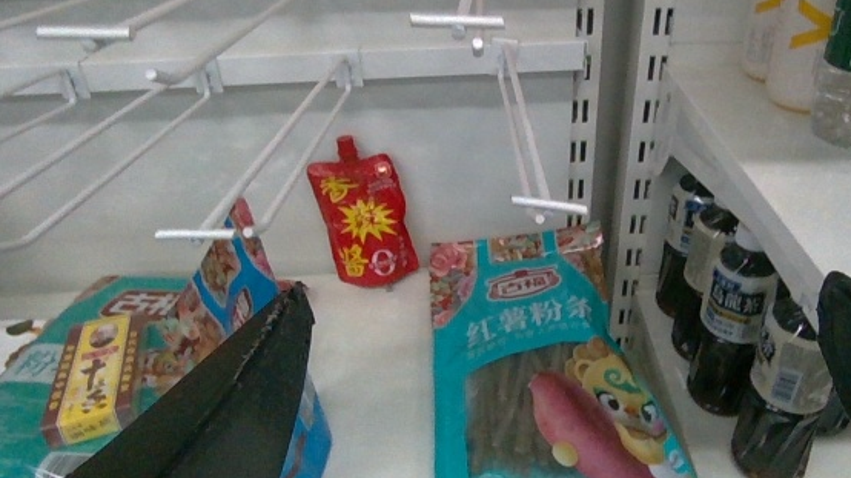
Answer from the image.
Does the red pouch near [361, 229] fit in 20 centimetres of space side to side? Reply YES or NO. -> YES.
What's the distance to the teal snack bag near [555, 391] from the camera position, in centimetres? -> 50 centimetres.
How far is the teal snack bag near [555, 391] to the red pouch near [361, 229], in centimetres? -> 28 centimetres.
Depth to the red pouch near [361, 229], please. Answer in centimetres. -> 67 centimetres.
